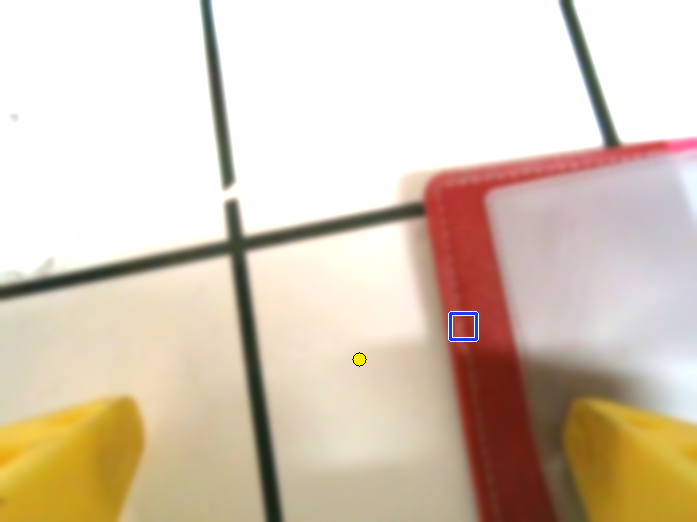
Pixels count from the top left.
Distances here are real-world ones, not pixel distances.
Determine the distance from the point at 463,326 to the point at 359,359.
About 26 millimetres, straight-line.
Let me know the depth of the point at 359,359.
The depth is 105 millimetres.
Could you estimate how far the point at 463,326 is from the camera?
The point at 463,326 sits about 97 millimetres away.
